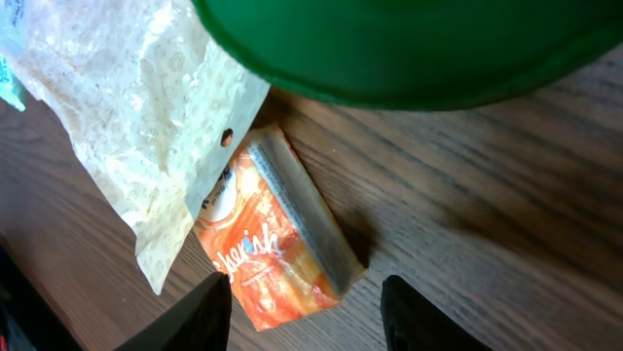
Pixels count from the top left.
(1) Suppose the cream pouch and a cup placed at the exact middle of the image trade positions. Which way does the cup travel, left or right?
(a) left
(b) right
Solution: a
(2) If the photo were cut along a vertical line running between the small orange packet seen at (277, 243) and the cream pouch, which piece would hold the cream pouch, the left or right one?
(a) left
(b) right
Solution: a
